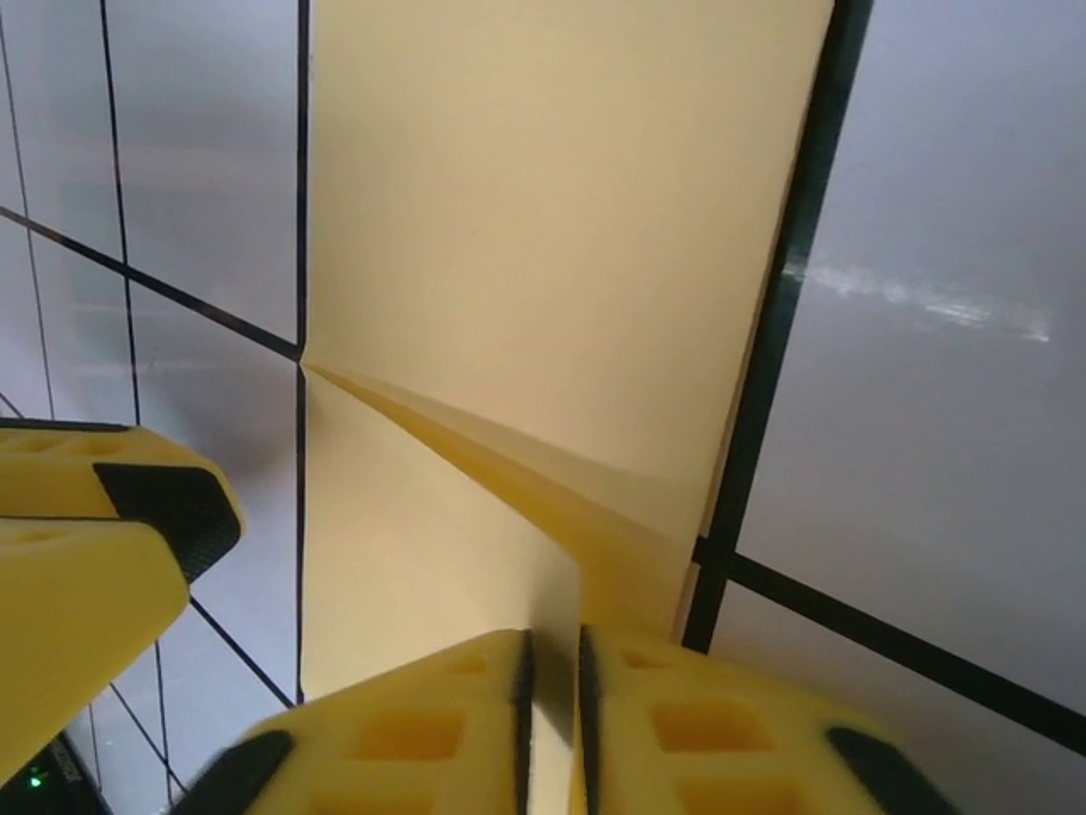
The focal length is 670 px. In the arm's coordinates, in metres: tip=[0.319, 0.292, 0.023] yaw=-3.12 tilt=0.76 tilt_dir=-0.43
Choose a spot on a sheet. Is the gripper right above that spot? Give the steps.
Sheet: at (560, 223)
Spot straight below the gripper: (603, 633)
Gap right in the picture ~ -0.005 m
Gap up in the picture ~ 0.060 m
Picture right, in the arm's axes = (cos(yaw), sin(yaw)) = (cos(-3.12), sin(-3.12)) = (-1.000, -0.022)
Picture up, in the arm's axes = (-sin(yaw), cos(yaw)) = (0.022, -1.000)
Move = gap right * picture right + gap up * picture up = -0.005 * (-1.000, -0.022) + 0.060 * (0.022, -1.000) = (0.006, -0.060) m
Target = tip + move = (0.319, 0.292) + (0.006, -0.060) = (0.325, 0.232) m
Distance to move = sqrt(0.006**2 + (-0.060)**2) = 0.060 m
Lined up (within 0.02 m)? 0.060 >= 0.02, so no
